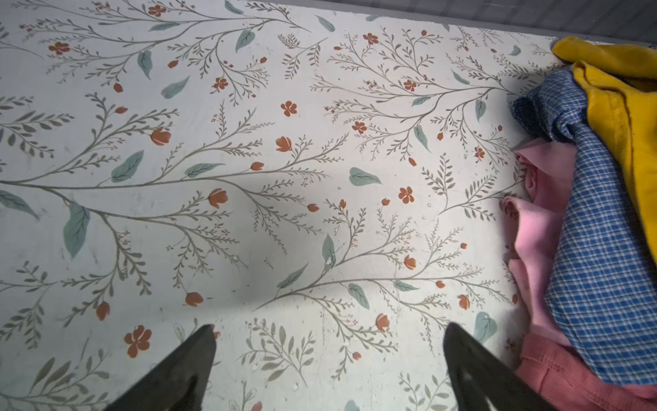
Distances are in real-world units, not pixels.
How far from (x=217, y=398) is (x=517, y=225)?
0.974 ft

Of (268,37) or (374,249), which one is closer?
(374,249)

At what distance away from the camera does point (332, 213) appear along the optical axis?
206 mm

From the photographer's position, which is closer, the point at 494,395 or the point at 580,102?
the point at 494,395

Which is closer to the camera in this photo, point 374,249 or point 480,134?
point 374,249

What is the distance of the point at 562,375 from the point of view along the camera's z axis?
16.2 centimetres

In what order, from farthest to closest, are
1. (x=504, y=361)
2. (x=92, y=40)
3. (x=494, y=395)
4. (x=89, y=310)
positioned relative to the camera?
(x=92, y=40)
(x=504, y=361)
(x=89, y=310)
(x=494, y=395)

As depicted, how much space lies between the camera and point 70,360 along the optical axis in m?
0.146

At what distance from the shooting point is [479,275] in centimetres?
21.1

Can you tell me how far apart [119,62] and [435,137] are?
322 millimetres

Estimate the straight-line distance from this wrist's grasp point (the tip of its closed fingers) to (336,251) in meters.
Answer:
0.104

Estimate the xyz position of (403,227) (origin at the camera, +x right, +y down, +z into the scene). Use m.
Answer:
(0.069, 0.019, 0.214)

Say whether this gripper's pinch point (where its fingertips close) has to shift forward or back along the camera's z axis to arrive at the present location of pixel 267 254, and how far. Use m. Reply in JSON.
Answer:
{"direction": "forward", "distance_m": 0.092}

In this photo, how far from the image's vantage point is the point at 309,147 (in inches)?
8.77

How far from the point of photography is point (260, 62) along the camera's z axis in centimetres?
24.5

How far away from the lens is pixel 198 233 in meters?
0.182

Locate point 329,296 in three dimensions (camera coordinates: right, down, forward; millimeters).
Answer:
(1, 68, 184)

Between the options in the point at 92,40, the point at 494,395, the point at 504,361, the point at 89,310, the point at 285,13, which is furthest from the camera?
the point at 285,13

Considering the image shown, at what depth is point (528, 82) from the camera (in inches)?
12.19

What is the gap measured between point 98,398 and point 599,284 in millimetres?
353

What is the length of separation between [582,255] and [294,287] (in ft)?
0.739

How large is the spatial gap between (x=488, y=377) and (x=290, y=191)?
17.1cm

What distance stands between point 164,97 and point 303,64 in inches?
5.56

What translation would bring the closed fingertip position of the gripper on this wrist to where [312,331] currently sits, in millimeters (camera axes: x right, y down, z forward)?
(-11, 38, 80)

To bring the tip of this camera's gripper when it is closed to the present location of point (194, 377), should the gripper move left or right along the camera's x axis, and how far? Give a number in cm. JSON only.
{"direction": "left", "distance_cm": 4.6}

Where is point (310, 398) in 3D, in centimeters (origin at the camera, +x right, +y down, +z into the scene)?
(-1.3, 12.6, 16.1)

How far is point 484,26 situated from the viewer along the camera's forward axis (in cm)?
33.5
